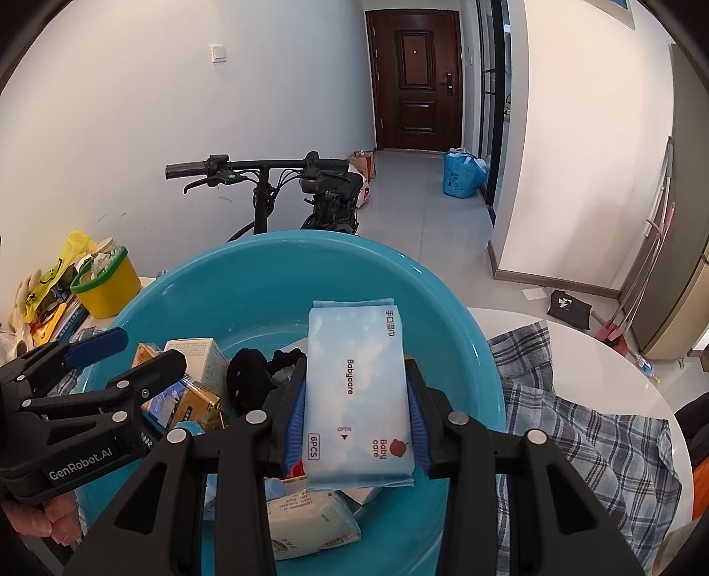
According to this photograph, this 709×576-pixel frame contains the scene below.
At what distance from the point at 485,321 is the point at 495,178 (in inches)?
85.53

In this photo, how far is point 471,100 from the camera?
7.291ft

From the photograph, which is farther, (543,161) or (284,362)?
(543,161)

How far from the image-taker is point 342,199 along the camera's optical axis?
47.22 inches

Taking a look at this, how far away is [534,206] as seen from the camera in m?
1.07

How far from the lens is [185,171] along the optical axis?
1.579 ft

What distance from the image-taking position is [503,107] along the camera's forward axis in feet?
4.76

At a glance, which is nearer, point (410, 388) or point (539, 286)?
point (410, 388)

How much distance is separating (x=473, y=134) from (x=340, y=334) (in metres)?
3.18

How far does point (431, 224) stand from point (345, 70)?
180.1 centimetres

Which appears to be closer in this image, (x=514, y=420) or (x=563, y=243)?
(x=514, y=420)

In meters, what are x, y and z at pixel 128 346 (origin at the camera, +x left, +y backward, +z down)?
(0.226, -0.202, 0.051)

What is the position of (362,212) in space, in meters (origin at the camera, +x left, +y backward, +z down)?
(-0.069, -2.125, -0.673)

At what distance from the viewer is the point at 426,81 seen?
2643 mm

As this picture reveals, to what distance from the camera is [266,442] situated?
0.224 feet

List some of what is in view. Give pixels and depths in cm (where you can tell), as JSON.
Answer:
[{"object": "white table", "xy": [583, 369]}, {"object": "basin", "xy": [222, 275], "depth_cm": 27.2}, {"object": "plaid cloth", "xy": [590, 434]}]

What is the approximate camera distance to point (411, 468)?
0.275 feet

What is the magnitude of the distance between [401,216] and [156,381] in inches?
81.67
